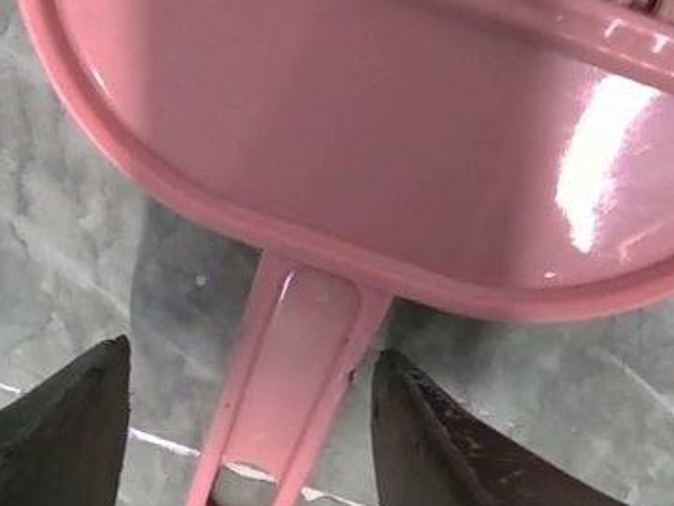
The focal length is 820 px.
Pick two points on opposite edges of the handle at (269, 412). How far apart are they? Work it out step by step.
Real size ≈ 2.2 cm
Edge pixels: (221, 395), (327, 434)
Size in the image = √((327 - 221)² + (434 - 395)²) = 113 px
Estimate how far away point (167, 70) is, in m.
0.120
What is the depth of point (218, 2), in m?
0.113
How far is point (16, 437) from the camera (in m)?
0.098
